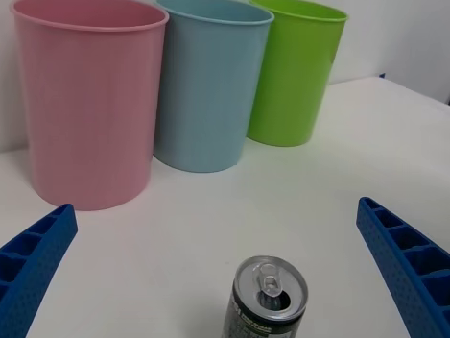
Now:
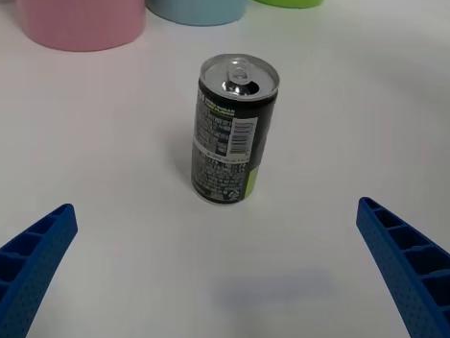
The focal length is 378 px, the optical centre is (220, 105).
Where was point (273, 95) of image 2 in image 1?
[303, 310]
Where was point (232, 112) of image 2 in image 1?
[269, 330]
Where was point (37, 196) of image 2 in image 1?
out of view
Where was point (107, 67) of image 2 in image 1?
[119, 228]
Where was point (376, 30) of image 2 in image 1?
[364, 168]
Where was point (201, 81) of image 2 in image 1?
[235, 291]
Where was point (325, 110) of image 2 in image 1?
[332, 272]
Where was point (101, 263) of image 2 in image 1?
out of view
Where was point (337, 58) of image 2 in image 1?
[333, 205]
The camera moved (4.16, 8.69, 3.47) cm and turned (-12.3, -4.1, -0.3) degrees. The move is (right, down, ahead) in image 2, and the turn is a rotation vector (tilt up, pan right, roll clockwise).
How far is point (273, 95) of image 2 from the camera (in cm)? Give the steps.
Match in image 1: (303, 310)
Lens distortion: small
Without the rotation = (303, 310) rotated by (12.3, 4.1, 0.3) degrees = (323, 218)
Parallax in y = 218 - 95 = 123 px
Pixels from centre = 218 - 105 = 113 px
Depth = (focal length × move down - pixels from centre × move ahead) / parallax = (378 × 8.69 - 113 × 3.47) / 123 = (3284.82 - 392.11) / 123 = 2892.71 / 123 = 23.5 cm
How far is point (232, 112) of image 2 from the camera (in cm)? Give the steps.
Match in image 1: (269, 330)
Lens distortion: small
Without the rotation = (269, 330) rotated by (12.3, 4.1, 0.3) degrees = (290, 233)
Parallax in y = 233 - 112 = 121 px
Pixels from centre = 233 - 105 = 128 px
Depth = (focal length × move down - pixels from centre × move ahead) / parallax = (378 × 8.69 - 128 × 3.47) / 121 = (3284.82 - 444.16) / 121 = 2840.66 / 121 = 23.5 cm
